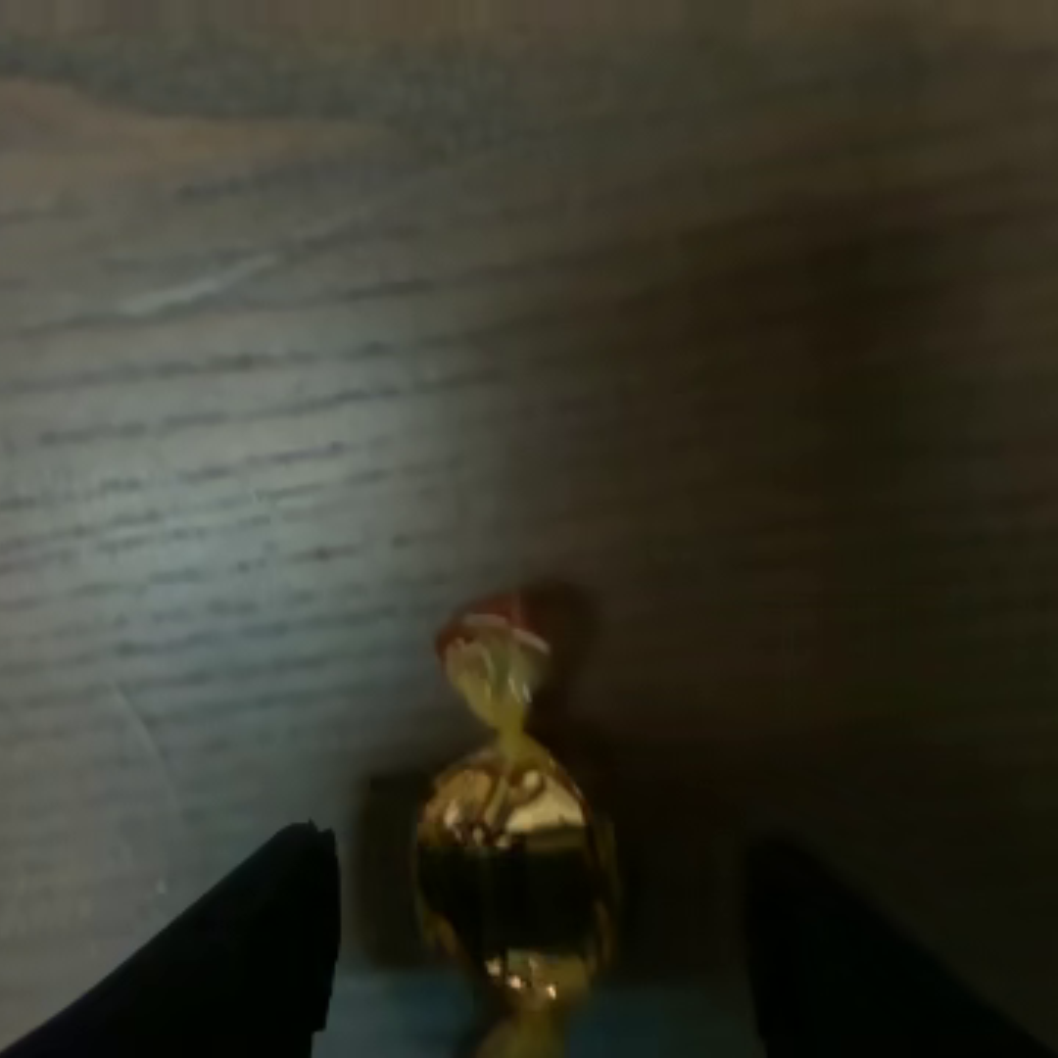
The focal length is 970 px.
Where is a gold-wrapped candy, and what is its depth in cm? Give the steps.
Pixel: (515, 862)
Edge pixels: (415, 842), (595, 817)
Apparent size = √((595 - 415)² + (842 - 817)²) = 182 px
Physical size ≈ 1.8 cm
Depth = focal length · physical size / apparent size = 970 · 1.8 / 182 = 9.6 cm
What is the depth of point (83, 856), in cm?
10.6
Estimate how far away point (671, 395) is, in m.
0.103
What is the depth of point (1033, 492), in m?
0.104
